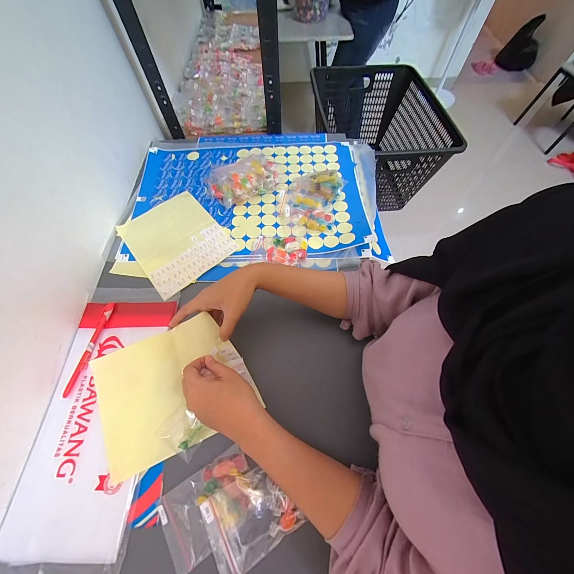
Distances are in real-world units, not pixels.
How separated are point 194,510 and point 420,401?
294 millimetres

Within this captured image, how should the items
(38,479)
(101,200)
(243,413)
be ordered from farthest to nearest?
(101,200)
(38,479)
(243,413)

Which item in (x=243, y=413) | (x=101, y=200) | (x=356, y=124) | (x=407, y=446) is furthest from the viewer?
(x=356, y=124)

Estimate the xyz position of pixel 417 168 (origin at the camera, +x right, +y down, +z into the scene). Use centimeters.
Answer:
(44.4, -40.5, 83.5)

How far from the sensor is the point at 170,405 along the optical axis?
1.125 feet

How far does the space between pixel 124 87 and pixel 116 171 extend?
0.198 m

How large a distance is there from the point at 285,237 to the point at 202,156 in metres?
0.330

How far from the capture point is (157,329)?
38.7cm

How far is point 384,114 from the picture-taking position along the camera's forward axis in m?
1.188

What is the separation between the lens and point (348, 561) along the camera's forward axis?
8.87 inches

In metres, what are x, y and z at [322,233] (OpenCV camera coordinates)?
(0.071, -0.106, 0.484)

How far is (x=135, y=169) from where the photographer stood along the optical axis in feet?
1.867

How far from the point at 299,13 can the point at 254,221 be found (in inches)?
65.10

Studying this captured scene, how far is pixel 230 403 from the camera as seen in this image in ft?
0.890

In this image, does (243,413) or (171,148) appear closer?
(243,413)

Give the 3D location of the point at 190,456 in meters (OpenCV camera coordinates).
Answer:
(-0.126, 0.222, 0.320)

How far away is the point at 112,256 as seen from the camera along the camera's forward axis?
0.479 meters

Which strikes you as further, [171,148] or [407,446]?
[171,148]

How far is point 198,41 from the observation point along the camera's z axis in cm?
101.7

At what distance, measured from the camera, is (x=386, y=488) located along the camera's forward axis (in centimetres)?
22.3

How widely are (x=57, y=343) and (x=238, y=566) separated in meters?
0.377

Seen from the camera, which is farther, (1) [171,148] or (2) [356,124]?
(2) [356,124]

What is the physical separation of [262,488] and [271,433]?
3.92 inches
